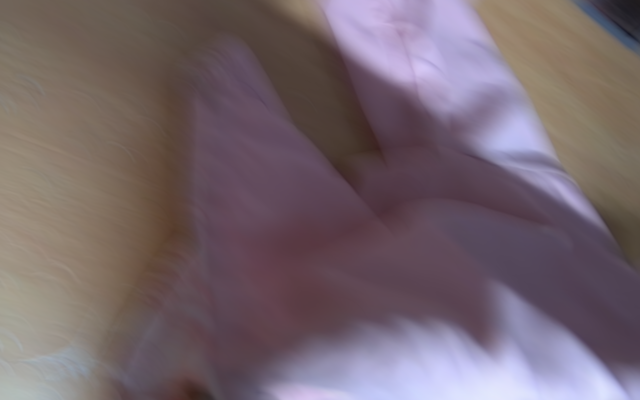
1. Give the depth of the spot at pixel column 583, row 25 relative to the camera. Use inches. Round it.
The z-distance from the camera to the spot at pixel column 583, row 25 is 22 in.
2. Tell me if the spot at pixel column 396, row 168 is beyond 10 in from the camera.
yes
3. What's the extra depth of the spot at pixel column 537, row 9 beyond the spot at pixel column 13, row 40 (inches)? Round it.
With the spot at pixel column 13, row 40 set to zero depth, the spot at pixel column 537, row 9 sits at 11 in.
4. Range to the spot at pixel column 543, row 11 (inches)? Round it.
The spot at pixel column 543, row 11 lies at roughly 20 in from the camera.
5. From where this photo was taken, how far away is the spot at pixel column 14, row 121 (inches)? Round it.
Along the camera's viewing axis, the spot at pixel column 14, row 121 is 9 in out.
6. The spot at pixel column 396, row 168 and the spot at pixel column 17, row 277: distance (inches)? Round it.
The spot at pixel column 396, row 168 and the spot at pixel column 17, row 277 are 10 in apart.
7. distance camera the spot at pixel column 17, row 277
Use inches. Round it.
As far as I can tell, the spot at pixel column 17, row 277 is 9 in from the camera.
